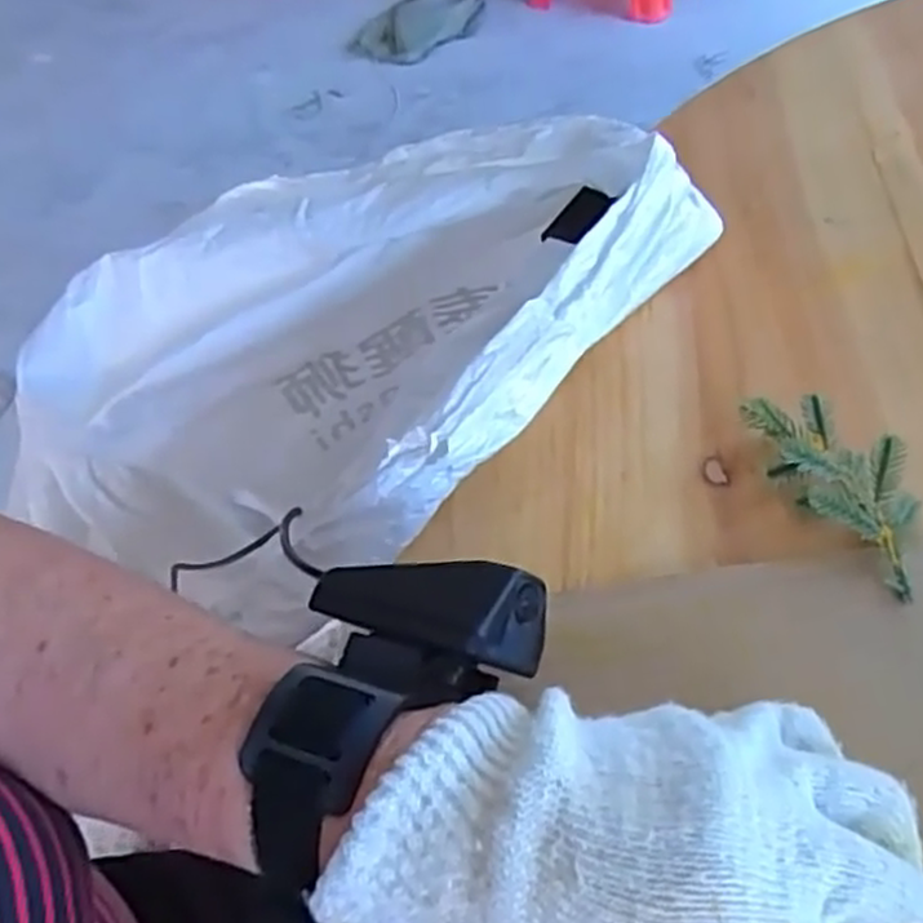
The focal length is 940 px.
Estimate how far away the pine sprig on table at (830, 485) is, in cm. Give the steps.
Endpoints: (740, 405), (904, 558)
Physical span: about 8.0 cm
Span in pixels = sqrt((904 - 740)^2 + (558 - 405)^2) = 224 px
Distance from the camera = focal length * physical span / span in pixels = 940 * 8.0 / 224 = 33.6 cm
